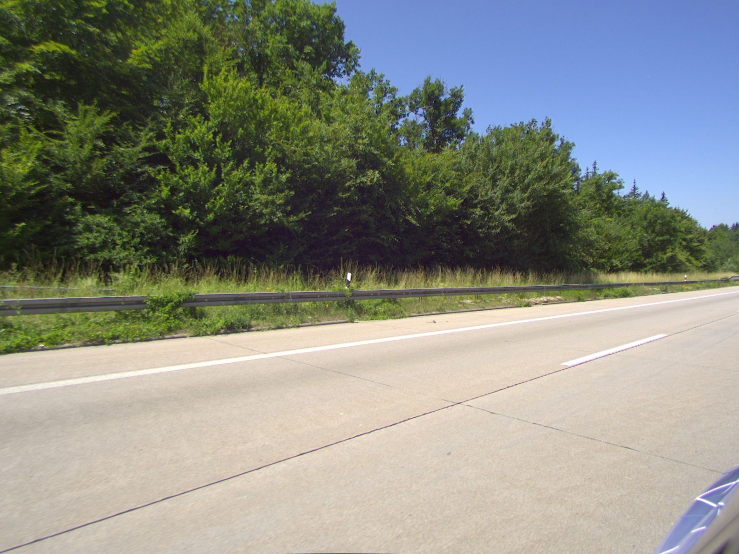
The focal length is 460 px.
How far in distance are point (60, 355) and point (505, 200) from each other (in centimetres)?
2459

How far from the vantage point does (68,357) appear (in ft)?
24.1

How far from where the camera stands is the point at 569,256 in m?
36.3

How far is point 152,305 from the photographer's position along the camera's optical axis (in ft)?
33.9

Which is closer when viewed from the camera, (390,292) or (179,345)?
(179,345)

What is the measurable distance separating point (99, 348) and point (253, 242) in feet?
37.8

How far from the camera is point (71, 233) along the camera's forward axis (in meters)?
14.4

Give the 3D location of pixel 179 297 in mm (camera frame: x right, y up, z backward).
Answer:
(-4537, -470, -10680)

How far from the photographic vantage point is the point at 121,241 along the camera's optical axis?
45.9 feet

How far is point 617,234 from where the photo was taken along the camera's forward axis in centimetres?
4873

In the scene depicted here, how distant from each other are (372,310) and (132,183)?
9544 mm

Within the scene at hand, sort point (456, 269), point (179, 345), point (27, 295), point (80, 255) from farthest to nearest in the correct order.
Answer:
point (456, 269)
point (80, 255)
point (27, 295)
point (179, 345)

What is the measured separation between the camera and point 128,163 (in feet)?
52.5

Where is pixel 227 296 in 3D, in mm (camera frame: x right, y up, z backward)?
(-3735, -482, -11786)

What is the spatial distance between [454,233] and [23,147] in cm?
1940

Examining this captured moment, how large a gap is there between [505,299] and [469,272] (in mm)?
2980

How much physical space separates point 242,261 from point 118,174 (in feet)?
17.0

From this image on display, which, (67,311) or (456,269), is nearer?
(67,311)

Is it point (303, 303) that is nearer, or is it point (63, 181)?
point (303, 303)

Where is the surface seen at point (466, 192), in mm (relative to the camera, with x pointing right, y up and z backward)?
(5219, 4415, -25151)

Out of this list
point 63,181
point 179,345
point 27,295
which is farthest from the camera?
point 63,181

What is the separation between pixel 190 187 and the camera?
16.0 meters

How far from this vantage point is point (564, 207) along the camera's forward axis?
102 ft
